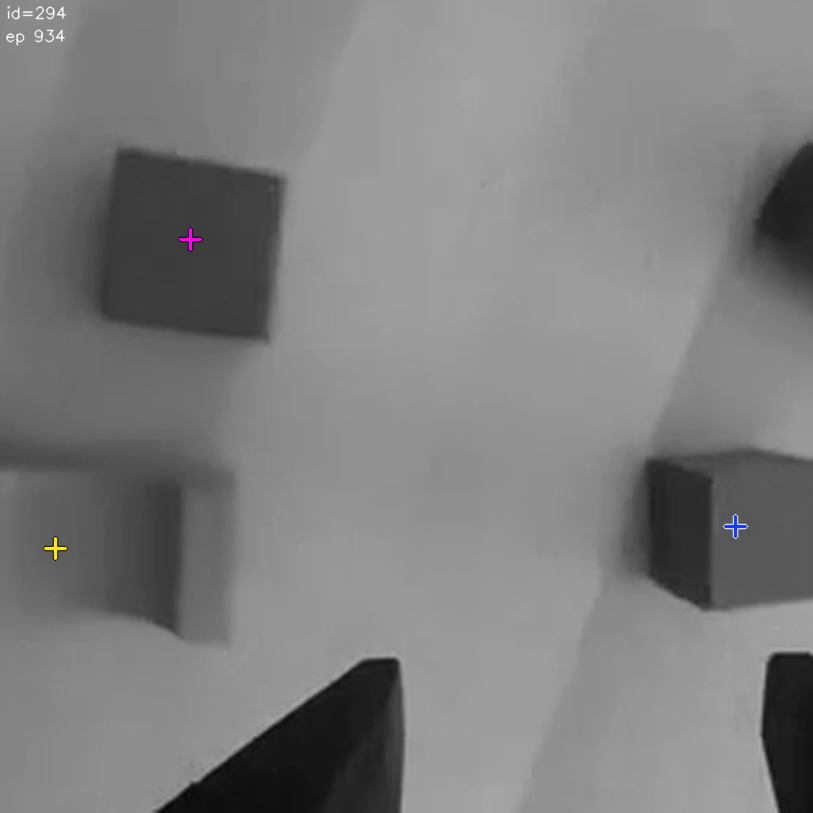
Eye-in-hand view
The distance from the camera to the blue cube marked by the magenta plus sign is eighteen centimetres.
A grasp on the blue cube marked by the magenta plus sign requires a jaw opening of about three centimetres.
